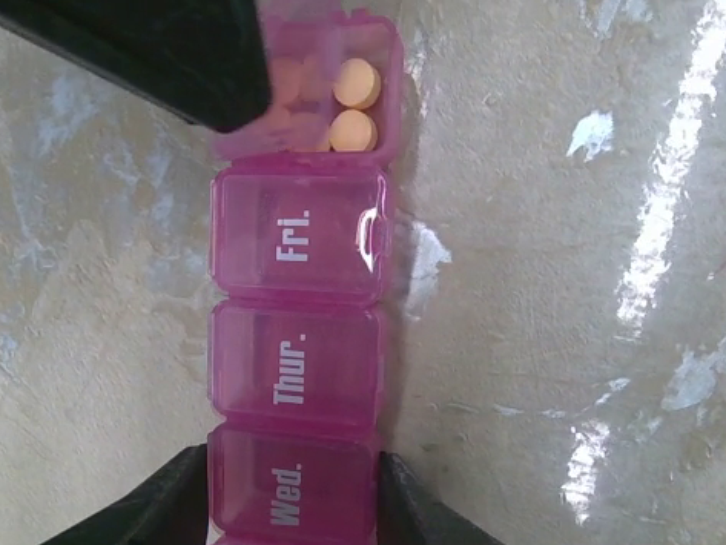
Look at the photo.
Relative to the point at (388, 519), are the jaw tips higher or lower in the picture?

higher

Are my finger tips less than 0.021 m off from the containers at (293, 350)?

no

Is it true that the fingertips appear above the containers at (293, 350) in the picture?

no

